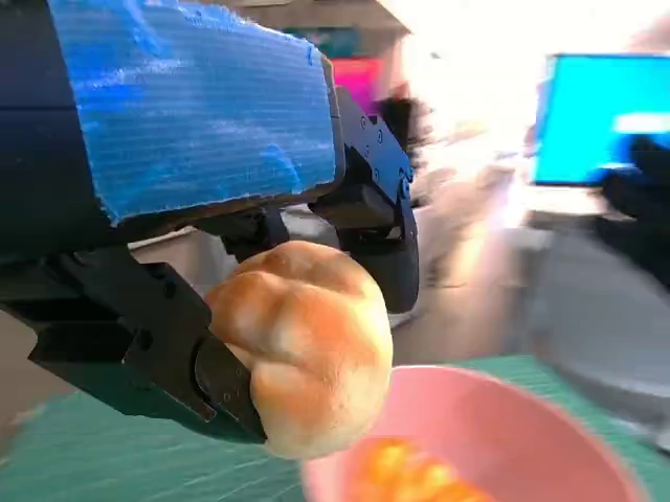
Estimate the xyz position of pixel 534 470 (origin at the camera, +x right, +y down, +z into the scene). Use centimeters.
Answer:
(14.6, 15.7, 29.5)

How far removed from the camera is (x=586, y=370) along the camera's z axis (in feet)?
3.166

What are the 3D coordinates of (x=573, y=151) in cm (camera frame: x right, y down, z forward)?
(70.4, -30.2, 119.7)

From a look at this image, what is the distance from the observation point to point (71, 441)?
1.186ft

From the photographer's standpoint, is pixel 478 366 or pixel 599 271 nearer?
pixel 478 366

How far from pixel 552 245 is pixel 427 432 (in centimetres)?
77.2

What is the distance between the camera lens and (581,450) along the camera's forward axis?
279mm

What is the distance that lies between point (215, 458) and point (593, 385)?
95.2 centimetres

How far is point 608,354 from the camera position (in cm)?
93.1

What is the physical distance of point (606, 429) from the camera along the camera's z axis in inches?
16.69

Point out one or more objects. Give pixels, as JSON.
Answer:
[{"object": "bun", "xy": [304, 350]}]

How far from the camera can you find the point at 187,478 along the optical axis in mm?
333

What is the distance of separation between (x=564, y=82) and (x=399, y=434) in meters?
1.205

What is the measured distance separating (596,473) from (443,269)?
2.436 m

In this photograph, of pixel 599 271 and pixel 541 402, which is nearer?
pixel 541 402

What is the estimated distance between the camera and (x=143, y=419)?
15.54 inches

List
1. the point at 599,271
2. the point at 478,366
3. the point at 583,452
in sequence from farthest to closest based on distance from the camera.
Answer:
the point at 599,271 > the point at 478,366 > the point at 583,452

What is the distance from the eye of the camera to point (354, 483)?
0.908 ft
